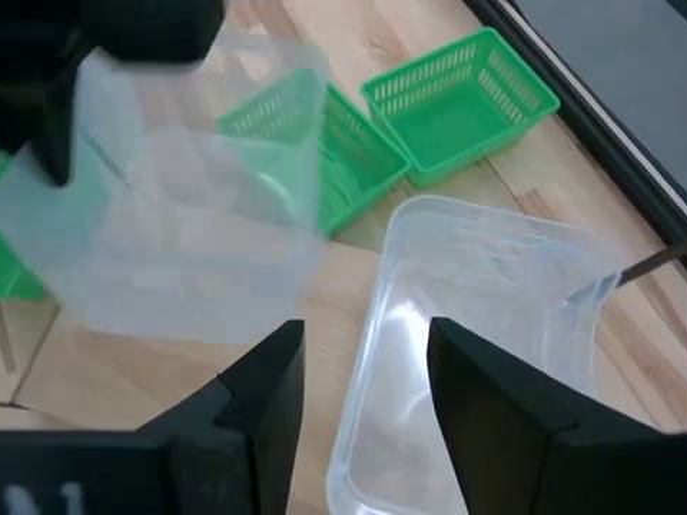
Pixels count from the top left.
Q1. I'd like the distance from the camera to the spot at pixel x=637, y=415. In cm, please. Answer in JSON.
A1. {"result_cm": 38.4}

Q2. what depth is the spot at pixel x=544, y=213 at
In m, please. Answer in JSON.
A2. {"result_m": 0.454}

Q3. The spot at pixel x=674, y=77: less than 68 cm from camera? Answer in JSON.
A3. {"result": false}

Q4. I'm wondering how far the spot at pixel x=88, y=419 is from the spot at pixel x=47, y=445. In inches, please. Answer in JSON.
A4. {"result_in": 14.4}

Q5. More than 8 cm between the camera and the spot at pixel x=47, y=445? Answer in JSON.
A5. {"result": false}

